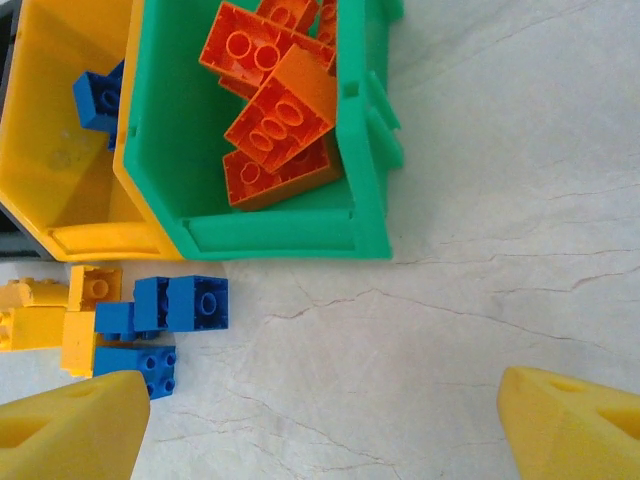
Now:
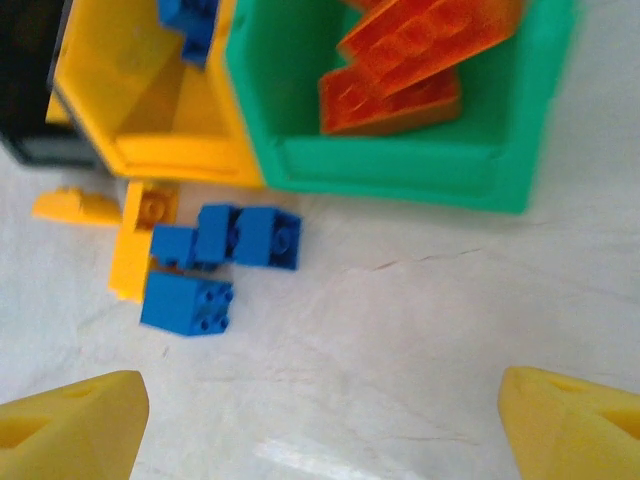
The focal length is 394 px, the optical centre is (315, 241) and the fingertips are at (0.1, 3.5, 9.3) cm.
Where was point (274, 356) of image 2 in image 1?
[217, 409]
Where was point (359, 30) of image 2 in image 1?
[233, 125]
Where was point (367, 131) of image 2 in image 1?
[264, 200]
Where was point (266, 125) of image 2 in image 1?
[172, 209]
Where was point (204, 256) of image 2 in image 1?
[141, 326]
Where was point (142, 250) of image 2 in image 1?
[88, 327]
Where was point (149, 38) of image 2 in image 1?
[77, 137]
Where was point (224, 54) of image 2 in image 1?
[123, 158]
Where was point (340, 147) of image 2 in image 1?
[233, 221]
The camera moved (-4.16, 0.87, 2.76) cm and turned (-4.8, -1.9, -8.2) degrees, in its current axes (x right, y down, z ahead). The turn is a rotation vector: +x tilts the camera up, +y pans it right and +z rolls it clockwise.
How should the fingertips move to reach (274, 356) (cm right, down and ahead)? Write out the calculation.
Same point in image 1: (217, 409)
Lens distortion: small
Without the rotation = (217, 409) rotated by (4.8, 1.9, 8.2) degrees = (214, 356)
Parallax in x = 214 − 274 = -60 px
Pixels from centre = 214 − 315 = -101 px
Depth = (focal length × move right − pixels from centre × move ahead) ÷ parallax = (394 × (-4.16) − (-101) × 2.76) ÷ (-60) = (-1639.04 − (-278.76)) ÷ (-60) = -1360.28 ÷ (-60) = 22.7 cm
Right of the camera = (x − centre x) × depth ÷ focal length = (274 − 315) × 22.7 ÷ 394 = -2.4 cm
Down from the camera = (y − centre y) × depth ÷ focal length = (356 − 241) × 22.7 ÷ 394 = 6.6 cm
From the fingertips = (right, down, depth) − fingertips = (-2.4, 6.6, 22.7) − (0.1, 3.5, 9.3) = (-2.5, 3.1, 13.4) cm
Between the fingers? no
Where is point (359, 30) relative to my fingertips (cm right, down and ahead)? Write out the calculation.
Same point in image 1: (233, 125)
Lens distortion: small
Without the rotation = (233, 125) rotated by (4.8, 1.9, 8.2) degrees = (264, 79)
Parallax in x = 264 − 359 = -95 px
Pixels from centre = 264 − 315 = -51 px
Depth = (focal length × move right − pixels from centre × move ahead) ÷ parallax = (394 × (-4.16) − (-51) × 2.76) ÷ (-95) = (-1639.04 − (-140.76)) ÷ (-95) = -1498.28 ÷ (-95) = 15.8 cm
Right of the camera = (x − centre x) × depth ÷ focal length = (359 − 315) × 15.8 ÷ 394 = 1.8 cm
Down from the camera = (y − centre y) × depth ÷ focal length = (30 − 241) × 15.8 ÷ 394 = -8.5 cm
From the fingertips = (right, down, depth) − fingertips = (1.8, -8.5, 15.8) − (0.1, 3.5, 9.3) = (1.7, -12.0, 6.5) cm
Between the fingers? no
